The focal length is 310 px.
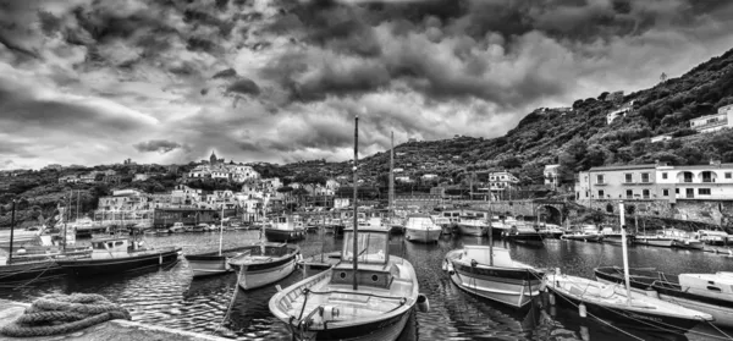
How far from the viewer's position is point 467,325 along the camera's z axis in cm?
1276

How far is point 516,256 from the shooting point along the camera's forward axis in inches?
1183

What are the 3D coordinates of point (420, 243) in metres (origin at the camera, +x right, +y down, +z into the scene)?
(7.03, 9.48, 39.94)

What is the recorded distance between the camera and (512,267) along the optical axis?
51.0 ft

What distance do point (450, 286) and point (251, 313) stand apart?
11.3 meters

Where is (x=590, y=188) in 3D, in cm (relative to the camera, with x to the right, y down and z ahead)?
(3839, 314, 5288)

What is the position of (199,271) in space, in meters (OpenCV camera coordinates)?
(-11.10, 6.75, 20.55)

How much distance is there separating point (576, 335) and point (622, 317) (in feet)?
5.89

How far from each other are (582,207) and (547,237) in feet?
47.2

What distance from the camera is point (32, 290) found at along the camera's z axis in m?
18.4

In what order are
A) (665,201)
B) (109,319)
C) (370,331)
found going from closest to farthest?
1. (109,319)
2. (370,331)
3. (665,201)

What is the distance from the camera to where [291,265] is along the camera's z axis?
21.4 m

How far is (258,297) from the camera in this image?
16.5m

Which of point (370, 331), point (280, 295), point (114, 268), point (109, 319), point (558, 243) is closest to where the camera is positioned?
point (109, 319)

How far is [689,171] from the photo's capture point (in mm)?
44719

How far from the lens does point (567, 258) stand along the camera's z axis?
92.1 ft

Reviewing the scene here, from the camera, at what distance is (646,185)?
156 ft

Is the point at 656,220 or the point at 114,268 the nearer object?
the point at 114,268

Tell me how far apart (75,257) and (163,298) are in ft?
41.1

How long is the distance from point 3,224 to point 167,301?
91602 mm

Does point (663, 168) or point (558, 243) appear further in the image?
point (663, 168)

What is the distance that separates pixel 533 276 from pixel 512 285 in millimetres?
988

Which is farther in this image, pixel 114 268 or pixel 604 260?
pixel 604 260
